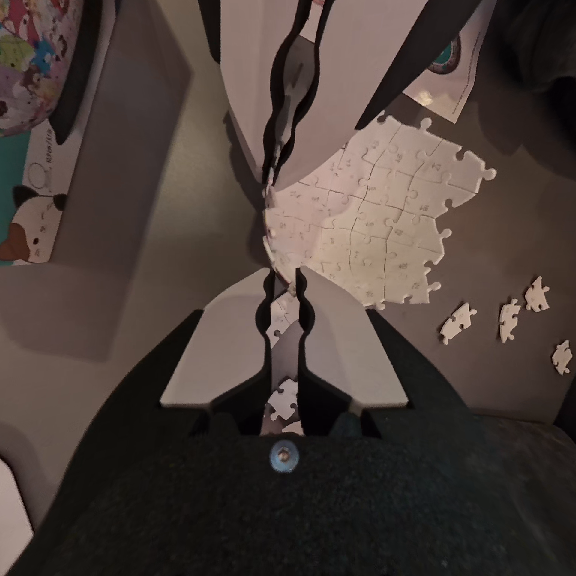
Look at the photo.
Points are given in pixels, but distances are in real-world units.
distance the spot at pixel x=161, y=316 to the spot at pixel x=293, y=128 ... 0.148 m
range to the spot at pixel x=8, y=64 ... 0.096 m
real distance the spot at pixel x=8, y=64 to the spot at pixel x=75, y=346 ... 0.151 m
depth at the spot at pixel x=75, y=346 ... 0.165 m
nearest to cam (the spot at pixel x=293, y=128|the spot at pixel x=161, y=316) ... The spot at pixel x=293, y=128
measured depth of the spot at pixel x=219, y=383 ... 0.067 m
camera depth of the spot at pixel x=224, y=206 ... 0.175 m
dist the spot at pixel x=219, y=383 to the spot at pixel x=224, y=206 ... 0.140 m
